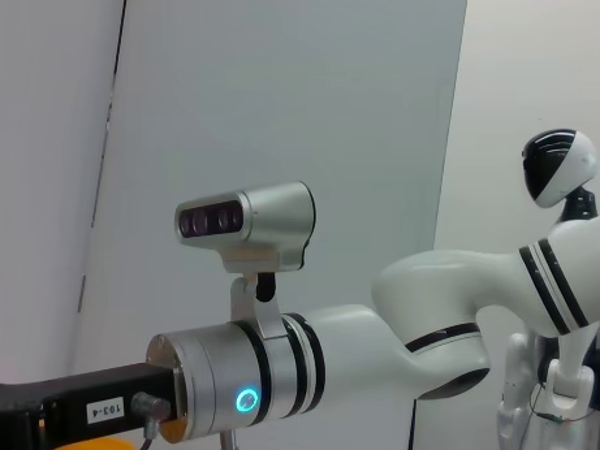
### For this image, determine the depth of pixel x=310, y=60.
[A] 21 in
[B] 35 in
[B]

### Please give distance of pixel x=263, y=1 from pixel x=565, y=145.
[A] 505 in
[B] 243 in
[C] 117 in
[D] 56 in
[D]

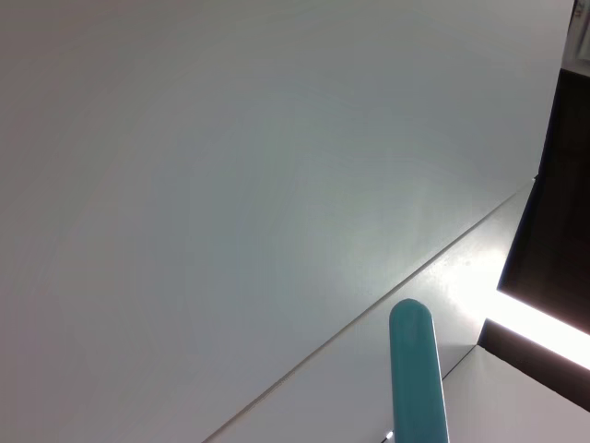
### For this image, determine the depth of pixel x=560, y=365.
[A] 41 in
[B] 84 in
[B]

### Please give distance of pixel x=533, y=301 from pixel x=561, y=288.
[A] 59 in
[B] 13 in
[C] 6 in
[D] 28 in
[C]

